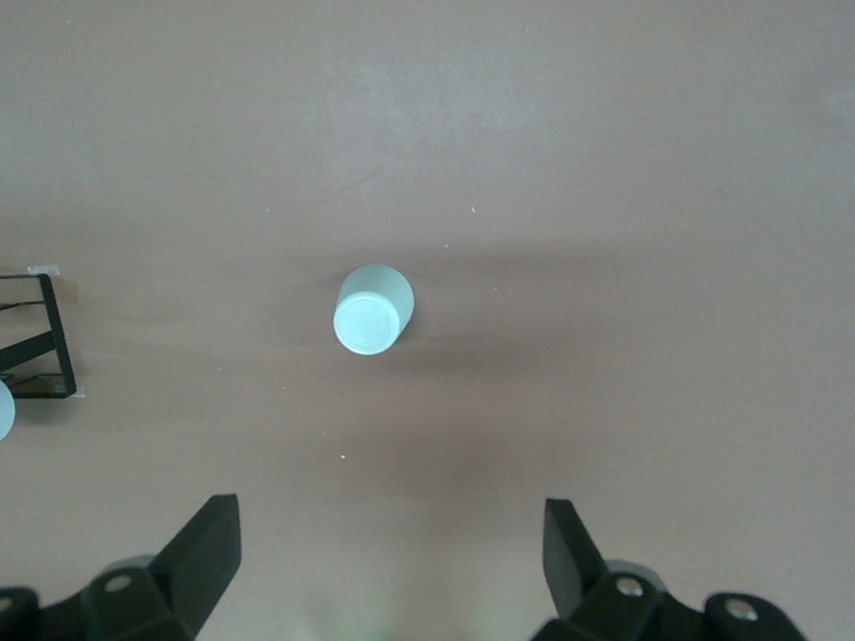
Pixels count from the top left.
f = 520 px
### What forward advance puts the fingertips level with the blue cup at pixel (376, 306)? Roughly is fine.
Around 28 centimeters forward.

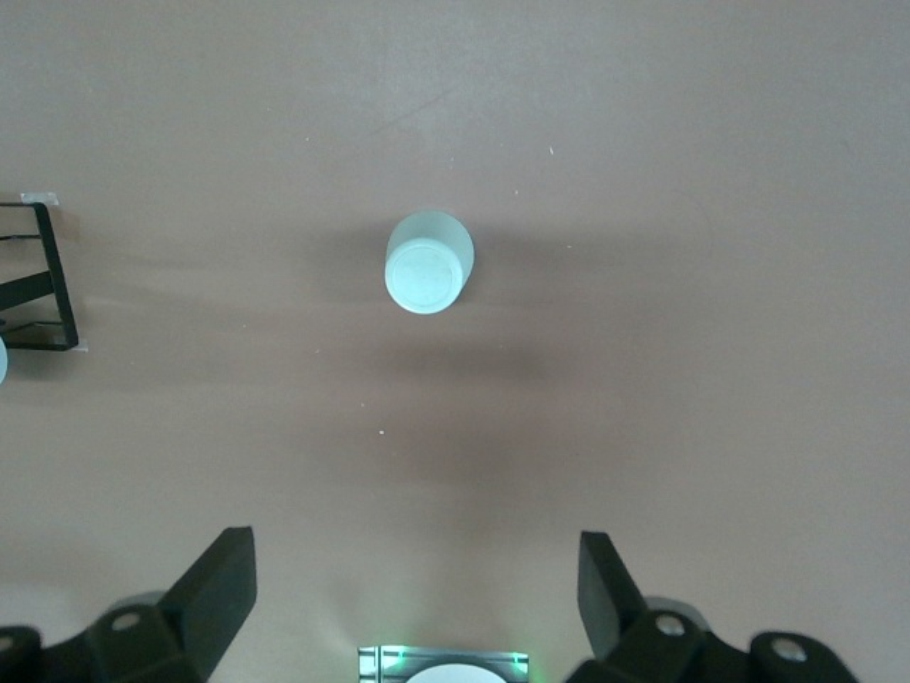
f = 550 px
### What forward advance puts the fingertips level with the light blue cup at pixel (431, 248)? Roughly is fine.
Around 24 centimeters forward.

